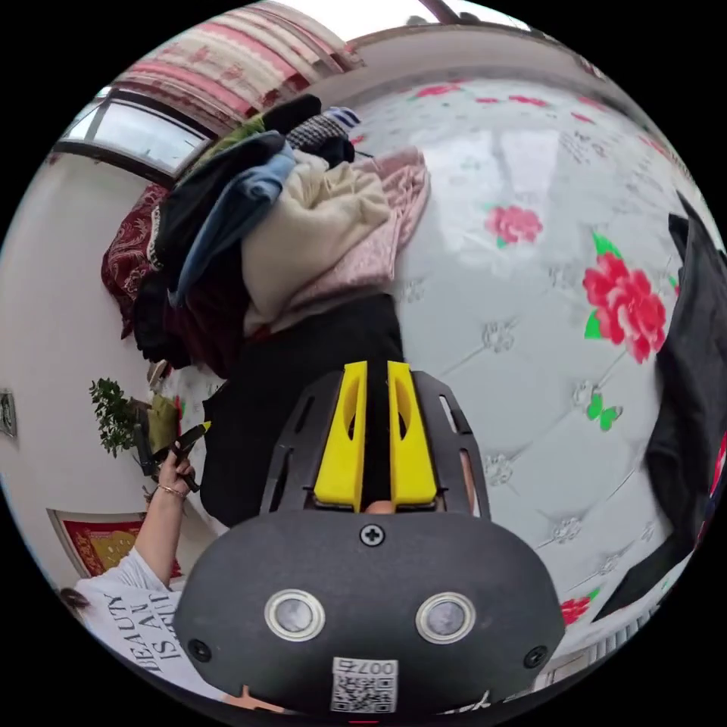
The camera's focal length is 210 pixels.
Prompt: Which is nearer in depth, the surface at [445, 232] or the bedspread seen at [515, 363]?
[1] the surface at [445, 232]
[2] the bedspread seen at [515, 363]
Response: [2] the bedspread seen at [515, 363]

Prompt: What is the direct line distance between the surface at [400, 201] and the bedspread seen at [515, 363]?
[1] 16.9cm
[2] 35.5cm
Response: [2] 35.5cm

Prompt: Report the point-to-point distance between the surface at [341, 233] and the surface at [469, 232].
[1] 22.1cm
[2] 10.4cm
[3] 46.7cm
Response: [1] 22.1cm

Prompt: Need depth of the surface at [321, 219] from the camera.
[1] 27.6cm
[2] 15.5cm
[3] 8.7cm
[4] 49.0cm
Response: [1] 27.6cm

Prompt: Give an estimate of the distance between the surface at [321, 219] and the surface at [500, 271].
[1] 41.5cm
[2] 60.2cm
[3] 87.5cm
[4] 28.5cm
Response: [4] 28.5cm

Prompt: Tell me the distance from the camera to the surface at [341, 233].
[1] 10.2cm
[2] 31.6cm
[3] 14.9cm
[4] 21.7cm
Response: [2] 31.6cm

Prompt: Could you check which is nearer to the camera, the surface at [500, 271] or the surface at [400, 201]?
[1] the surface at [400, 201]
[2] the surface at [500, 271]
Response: [2] the surface at [500, 271]

